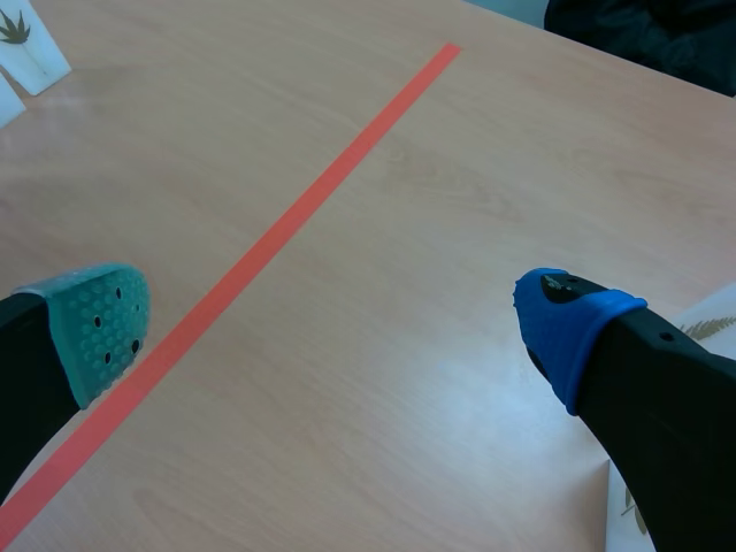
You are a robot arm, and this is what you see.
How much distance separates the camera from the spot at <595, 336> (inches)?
3.4 inches
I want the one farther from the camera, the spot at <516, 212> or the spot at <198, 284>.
the spot at <516, 212>
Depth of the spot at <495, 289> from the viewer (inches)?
14.0 inches
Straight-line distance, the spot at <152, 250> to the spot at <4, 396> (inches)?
12.1 inches
